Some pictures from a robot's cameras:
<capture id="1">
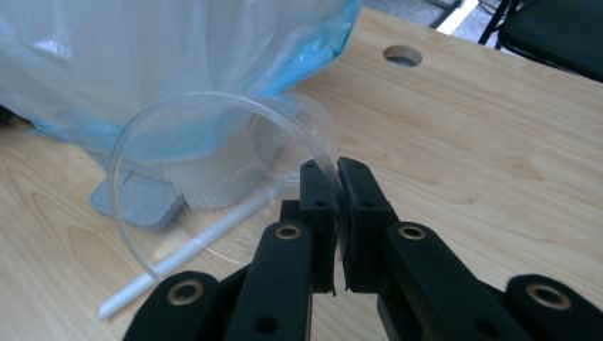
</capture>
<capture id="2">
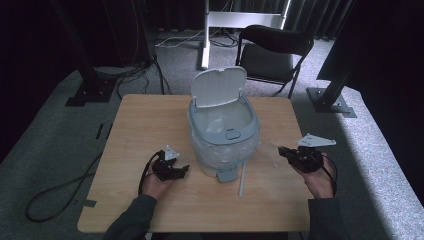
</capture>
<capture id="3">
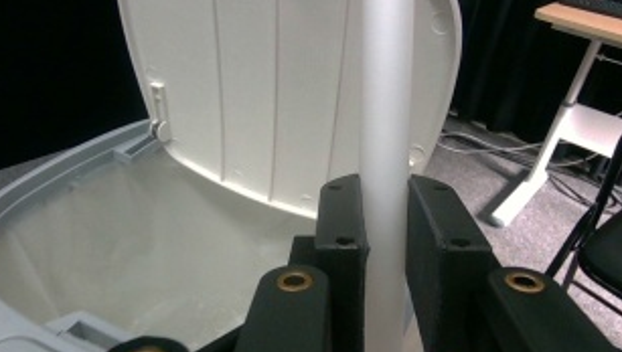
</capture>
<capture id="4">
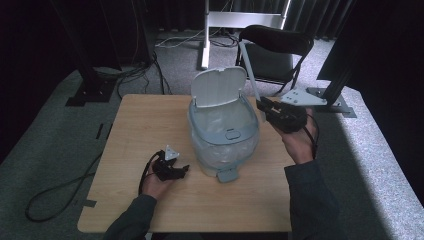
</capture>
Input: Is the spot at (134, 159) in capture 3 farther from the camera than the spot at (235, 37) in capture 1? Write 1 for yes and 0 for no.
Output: 1
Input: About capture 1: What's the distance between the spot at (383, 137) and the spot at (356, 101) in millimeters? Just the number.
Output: 58
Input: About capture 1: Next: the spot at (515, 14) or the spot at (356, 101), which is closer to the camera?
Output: spot at (356, 101)
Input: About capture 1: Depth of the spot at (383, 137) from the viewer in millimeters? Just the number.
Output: 316
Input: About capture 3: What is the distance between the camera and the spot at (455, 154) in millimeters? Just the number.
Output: 1990
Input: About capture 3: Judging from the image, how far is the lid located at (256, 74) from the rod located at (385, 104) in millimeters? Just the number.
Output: 132
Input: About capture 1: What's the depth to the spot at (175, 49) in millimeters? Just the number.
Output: 122
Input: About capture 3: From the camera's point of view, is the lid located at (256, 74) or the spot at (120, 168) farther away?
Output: spot at (120, 168)
